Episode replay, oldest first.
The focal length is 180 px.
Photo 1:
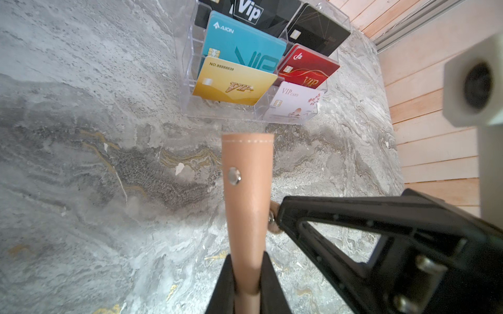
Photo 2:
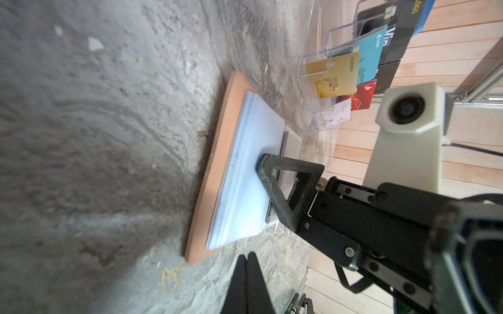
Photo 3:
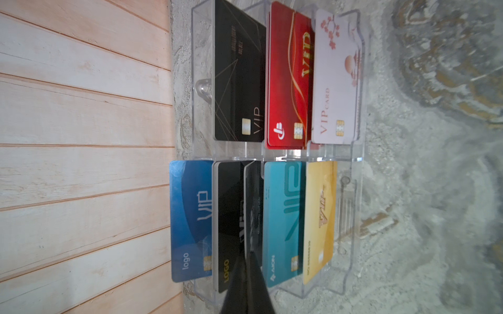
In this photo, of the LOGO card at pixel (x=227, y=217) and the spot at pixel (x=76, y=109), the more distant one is the spot at pixel (x=76, y=109).
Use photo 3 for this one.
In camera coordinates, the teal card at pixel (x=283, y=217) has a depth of 13cm.
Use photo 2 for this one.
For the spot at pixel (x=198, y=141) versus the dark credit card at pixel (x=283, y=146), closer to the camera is the spot at pixel (x=198, y=141).
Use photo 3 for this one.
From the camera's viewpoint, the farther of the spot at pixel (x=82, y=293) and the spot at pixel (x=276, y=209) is the spot at pixel (x=82, y=293).
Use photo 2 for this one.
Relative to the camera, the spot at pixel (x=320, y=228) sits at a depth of 15cm.
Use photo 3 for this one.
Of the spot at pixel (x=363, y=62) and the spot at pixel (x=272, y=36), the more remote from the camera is the spot at pixel (x=363, y=62).
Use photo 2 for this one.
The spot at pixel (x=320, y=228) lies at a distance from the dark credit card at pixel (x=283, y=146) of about 8cm.
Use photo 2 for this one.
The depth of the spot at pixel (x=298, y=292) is 59cm.
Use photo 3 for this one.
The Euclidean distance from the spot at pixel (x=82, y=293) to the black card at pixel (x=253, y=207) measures 31cm.
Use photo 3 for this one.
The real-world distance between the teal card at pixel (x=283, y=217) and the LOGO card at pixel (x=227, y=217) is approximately 4cm.
